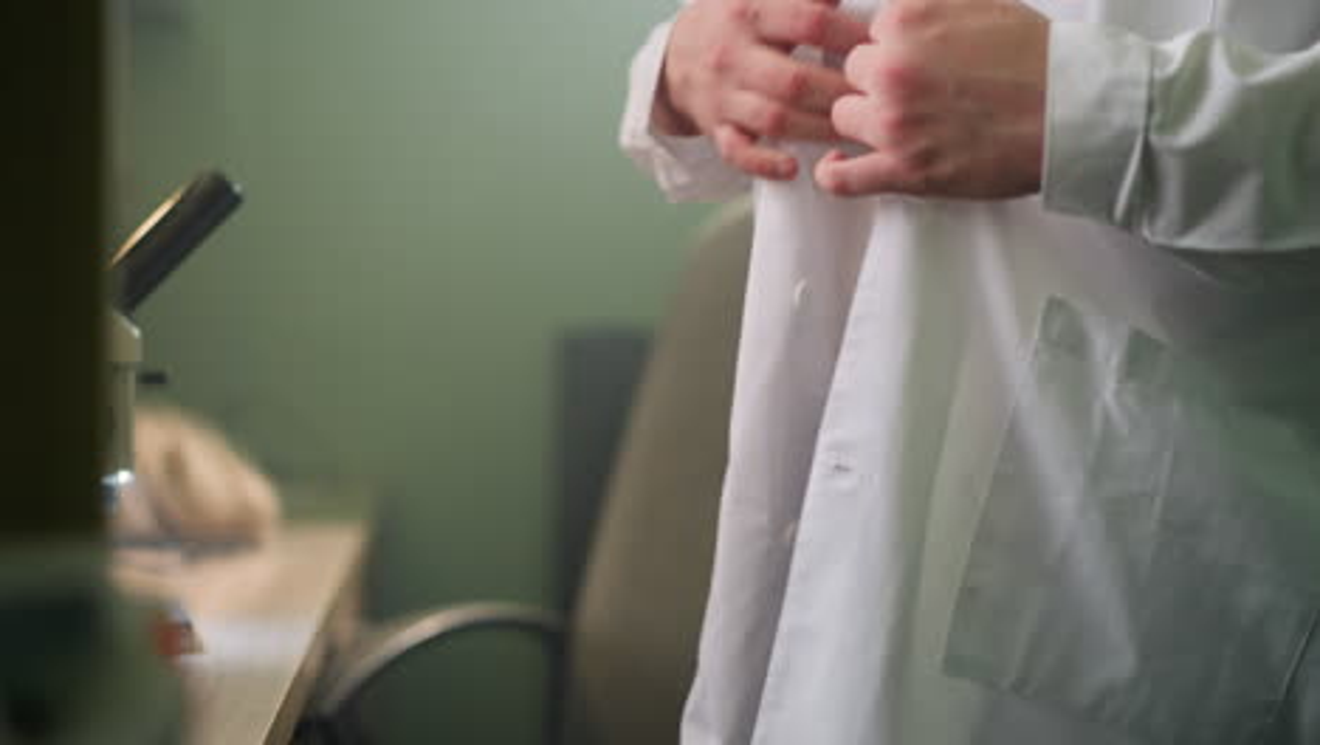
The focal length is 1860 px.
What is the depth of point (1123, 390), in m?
1.126
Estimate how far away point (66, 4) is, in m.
0.757
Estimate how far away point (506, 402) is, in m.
2.474
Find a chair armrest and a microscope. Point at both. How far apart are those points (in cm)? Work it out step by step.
Chair armrest: at (424, 639), depth ≈ 184.1 cm
Microscope: at (136, 289), depth ≈ 122.8 cm
Offset in the image plane ≈ 33.8 cm
Depth offset = 184.1 - 122.8 = 61.3 cm
Straight-line distance = √(offset in the image plane² + depth offset²) = √(33.8² + 61.3²) = 70.0 cm
